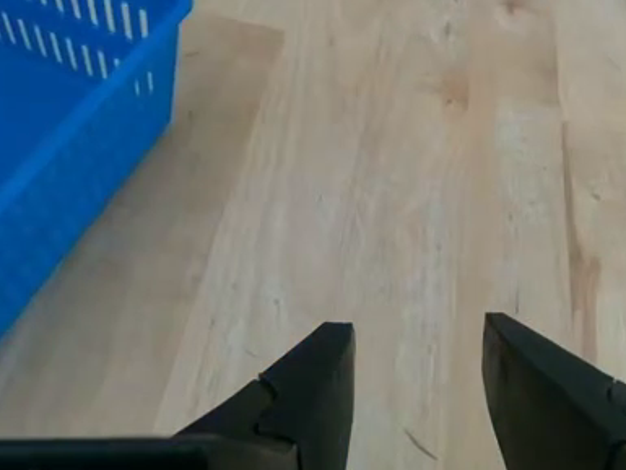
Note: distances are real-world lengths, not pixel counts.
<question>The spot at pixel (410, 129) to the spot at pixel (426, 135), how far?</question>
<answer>0.8cm</answer>
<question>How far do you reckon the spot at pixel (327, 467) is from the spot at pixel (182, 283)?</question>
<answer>12.5cm</answer>
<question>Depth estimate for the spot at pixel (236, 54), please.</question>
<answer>24.5cm</answer>
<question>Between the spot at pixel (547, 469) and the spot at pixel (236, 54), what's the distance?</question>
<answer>21.9cm</answer>
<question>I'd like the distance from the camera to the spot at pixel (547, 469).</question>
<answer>7.3cm</answer>
